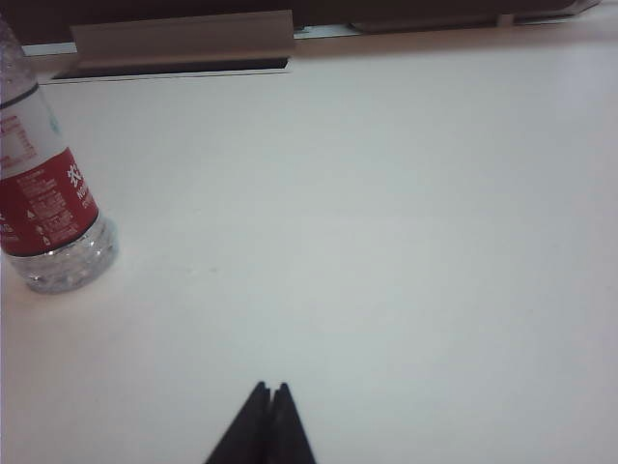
Prompt: Between the spot at pixel (104, 115) and the spot at pixel (452, 122), which is further from where the shot was taken?
A) the spot at pixel (452, 122)
B) the spot at pixel (104, 115)
Response: B

Prompt: For this image, determine the depth of the spot at pixel (327, 175).
A) 23.4in
B) 15.4in
Response: B

Prompt: At what distance from the camera does the spot at pixel (288, 14) appear?
A) 37.7in
B) 53.8in
C) 26.4in
Response: C

Prompt: What's the distance from my viewpoint to the spot at pixel (176, 255)?
A) 12.7in
B) 7.2in
Response: A

Prompt: Looking at this photo, what's the depth of the spot at pixel (346, 105)?
A) 20.0in
B) 5.9in
C) 8.9in
D) 13.3in
Response: A

